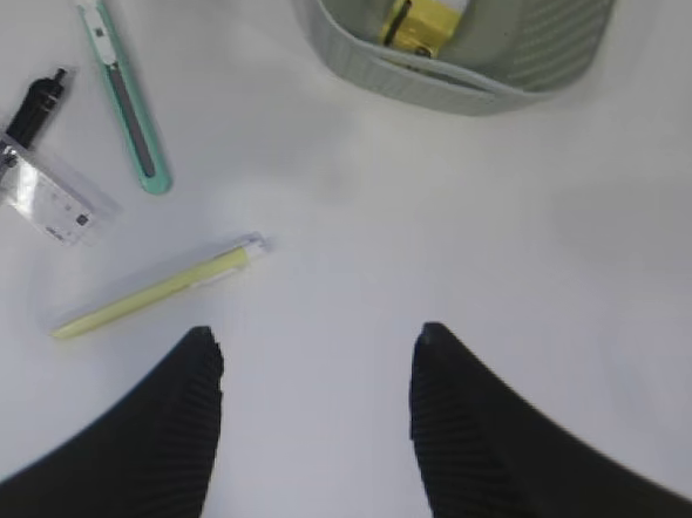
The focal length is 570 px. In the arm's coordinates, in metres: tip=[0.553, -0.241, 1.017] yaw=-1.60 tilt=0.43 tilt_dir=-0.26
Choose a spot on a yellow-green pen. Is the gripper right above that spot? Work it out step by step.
Yellow-green pen: at (158, 290)
Where the gripper would land: (266, 259)
Offset right in the picture ≈ -0.062 m
Offset up in the picture ≈ -0.016 m
Picture right, in the arm's axes = (cos(yaw), sin(yaw)) = (cos(-1.60), sin(-1.60)) = (-0.029, -1.000)
Picture up, in the arm's axes = (-sin(yaw), cos(yaw)) = (1.000, -0.029)
Move = offset right × picture right + offset up × picture up = -0.062 × (-0.029, -1.000) + (-0.016) × (1.000, -0.029) = (-0.014, 0.062) m
New position = tip + move = (0.553, -0.241) + (-0.014, 0.062) = (0.539, -0.179) m
Distance to move = √((-0.014)² + 0.062²) = 0.064 m
Lined up (within 0.02 m)? 0.064 ≥ 0.02, so no
